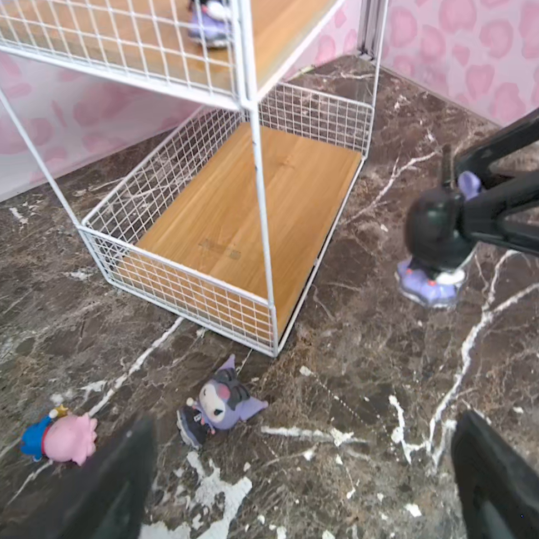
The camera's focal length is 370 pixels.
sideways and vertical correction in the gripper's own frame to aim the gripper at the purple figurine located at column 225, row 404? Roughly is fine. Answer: 6 cm left / 16 cm down
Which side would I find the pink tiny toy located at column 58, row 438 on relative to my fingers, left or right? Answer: Left
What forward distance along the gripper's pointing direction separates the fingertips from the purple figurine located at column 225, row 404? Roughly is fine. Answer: 13 cm
